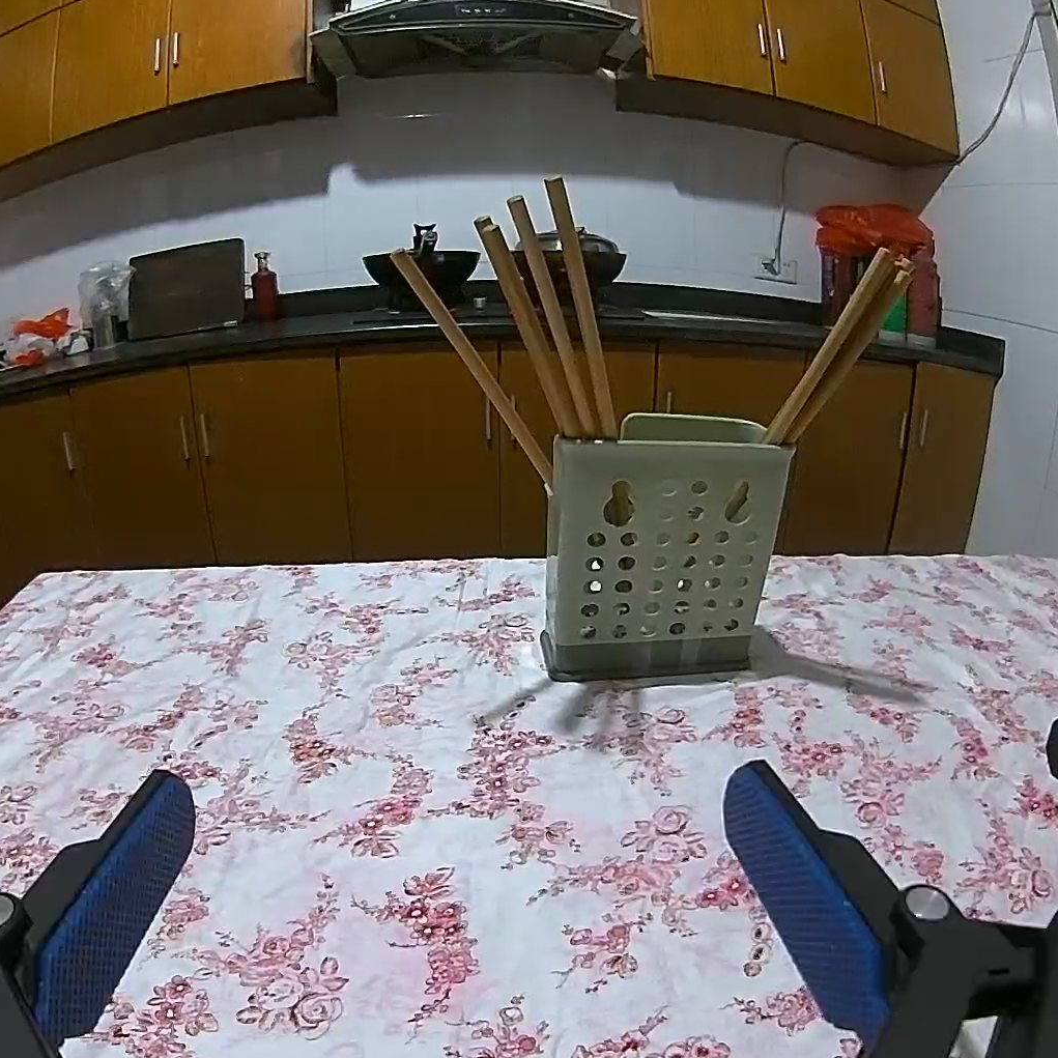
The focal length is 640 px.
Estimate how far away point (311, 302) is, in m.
1.831
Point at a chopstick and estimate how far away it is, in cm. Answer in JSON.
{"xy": [493, 239], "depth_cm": 23.6}
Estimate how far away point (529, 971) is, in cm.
20.0
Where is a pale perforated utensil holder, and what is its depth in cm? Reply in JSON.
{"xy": [660, 520], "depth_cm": 32.3}
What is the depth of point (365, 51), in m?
1.292
